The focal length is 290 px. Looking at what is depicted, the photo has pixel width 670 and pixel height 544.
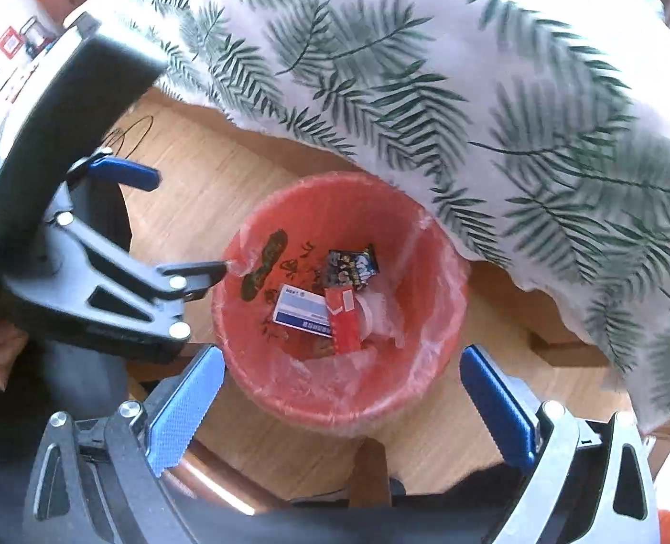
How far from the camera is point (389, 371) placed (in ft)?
1.164

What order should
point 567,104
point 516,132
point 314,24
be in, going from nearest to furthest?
1. point 567,104
2. point 516,132
3. point 314,24

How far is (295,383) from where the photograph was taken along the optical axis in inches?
13.00

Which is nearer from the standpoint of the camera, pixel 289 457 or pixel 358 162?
pixel 358 162

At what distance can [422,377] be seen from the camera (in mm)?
294

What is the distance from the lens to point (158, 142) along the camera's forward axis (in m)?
0.814

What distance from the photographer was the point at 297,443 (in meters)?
0.547

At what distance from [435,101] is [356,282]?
1.191ft

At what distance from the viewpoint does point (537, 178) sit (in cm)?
16.0

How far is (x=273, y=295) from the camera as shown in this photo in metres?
0.473

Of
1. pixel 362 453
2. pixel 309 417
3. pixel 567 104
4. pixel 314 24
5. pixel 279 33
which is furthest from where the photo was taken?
pixel 362 453

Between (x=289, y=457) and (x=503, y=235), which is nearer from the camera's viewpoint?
(x=503, y=235)

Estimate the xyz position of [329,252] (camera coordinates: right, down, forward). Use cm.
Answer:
(-1.0, -3.4, 51.8)

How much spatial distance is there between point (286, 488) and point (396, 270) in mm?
530

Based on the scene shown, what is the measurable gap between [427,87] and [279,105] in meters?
0.196

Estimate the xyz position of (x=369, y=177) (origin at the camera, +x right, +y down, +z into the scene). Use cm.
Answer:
(4.3, -11.9, 35.8)

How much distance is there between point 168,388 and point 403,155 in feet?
0.862

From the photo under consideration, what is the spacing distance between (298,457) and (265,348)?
335 mm

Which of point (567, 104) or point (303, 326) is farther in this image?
point (303, 326)

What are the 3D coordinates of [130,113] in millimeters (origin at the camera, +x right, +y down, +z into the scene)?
(-883, -674, 901)

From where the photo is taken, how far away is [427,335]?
0.316 meters

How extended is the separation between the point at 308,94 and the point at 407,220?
0.645 ft

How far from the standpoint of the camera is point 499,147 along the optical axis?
0.551ft
